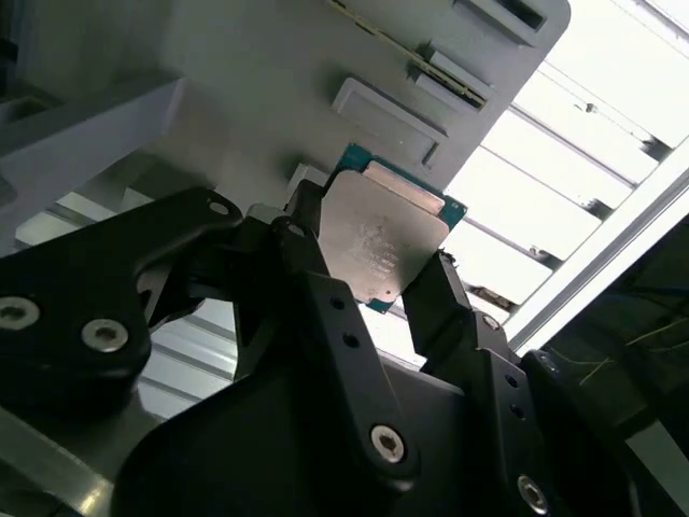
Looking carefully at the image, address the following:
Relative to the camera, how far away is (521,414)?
0.276 feet

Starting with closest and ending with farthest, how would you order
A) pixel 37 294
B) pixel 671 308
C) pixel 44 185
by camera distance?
pixel 37 294
pixel 44 185
pixel 671 308

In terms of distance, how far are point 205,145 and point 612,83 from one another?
206 mm

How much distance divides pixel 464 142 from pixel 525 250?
3.28 inches

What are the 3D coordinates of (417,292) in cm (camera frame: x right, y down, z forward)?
(2.6, 1.3, 14.8)

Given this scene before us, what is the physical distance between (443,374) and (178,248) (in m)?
0.073

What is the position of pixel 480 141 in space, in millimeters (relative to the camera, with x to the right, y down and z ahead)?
(70, -58, 215)

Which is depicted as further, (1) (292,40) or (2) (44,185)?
(1) (292,40)

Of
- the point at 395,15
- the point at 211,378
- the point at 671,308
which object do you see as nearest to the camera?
the point at 395,15

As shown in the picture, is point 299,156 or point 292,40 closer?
point 292,40

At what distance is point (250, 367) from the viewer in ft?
0.309

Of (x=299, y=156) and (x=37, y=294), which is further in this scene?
(x=299, y=156)

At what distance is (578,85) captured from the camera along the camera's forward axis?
0.207 meters

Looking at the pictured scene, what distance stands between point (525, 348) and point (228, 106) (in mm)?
244

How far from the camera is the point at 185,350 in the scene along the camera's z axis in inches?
12.32

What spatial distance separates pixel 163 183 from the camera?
0.216 metres

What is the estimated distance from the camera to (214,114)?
0.215 metres

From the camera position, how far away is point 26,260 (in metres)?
0.066

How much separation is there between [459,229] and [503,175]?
0.129ft

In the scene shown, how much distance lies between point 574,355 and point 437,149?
1399mm

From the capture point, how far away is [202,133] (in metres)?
0.220

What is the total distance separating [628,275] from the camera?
3.805 ft

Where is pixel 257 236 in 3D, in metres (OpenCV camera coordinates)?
(-0.022, -0.005, 0.110)
